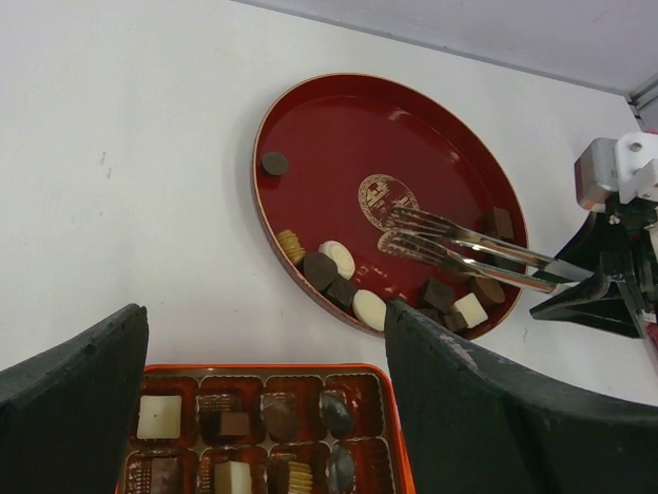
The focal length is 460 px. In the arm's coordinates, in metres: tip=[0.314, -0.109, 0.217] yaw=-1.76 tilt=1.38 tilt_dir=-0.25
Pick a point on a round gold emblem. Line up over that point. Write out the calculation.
Round gold emblem: pixel (388, 197)
Going straight down, the gripper lands at: (185, 403)
Gap right in the picture ≈ 0.191 m
Gap up in the picture ≈ 0.214 m
Picture right, in the arm's axes = (cos(yaw), sin(yaw)) = (cos(-1.76), sin(-1.76)) = (-0.188, -0.982)
Picture up, in the arm's axes = (-sin(yaw), cos(yaw)) = (0.982, -0.188)
Move = gap right · picture right + gap up · picture up = 0.191 · (-0.188, -0.982) + 0.214 · (0.982, -0.188) = (0.174, -0.228) m
Target = tip + move = (0.314, -0.109) + (0.174, -0.228) = (0.488, -0.337) m
Distance to move = √(0.174² + (-0.228)²) = 0.287 m
Lined up before the move (within 0.02 m)? 0.287 ≥ 0.02, so no
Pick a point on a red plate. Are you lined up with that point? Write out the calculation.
Red plate: pixel (312, 138)
Going straight down, the gripper lands at: (185, 403)
Gap right in the picture ≈ 0.109 m
Gap up in the picture ≈ 0.265 m
Picture right, in the arm's axes = (cos(yaw), sin(yaw)) = (cos(-1.76), sin(-1.76)) = (-0.188, -0.982)
Picture up, in the arm's axes = (-sin(yaw), cos(yaw)) = (0.982, -0.188)
Move = gap right · picture right + gap up · picture up = 0.109 · (-0.188, -0.982) + 0.265 · (0.982, -0.188) = (0.240, -0.157) m
Target = tip + move = (0.314, -0.109) + (0.240, -0.157) = (0.554, -0.266) m
Distance to move = √(0.240² + (-0.157)²) = 0.287 m
Lined up (within 0.02 m)? 0.287 ≥ 0.02, so no
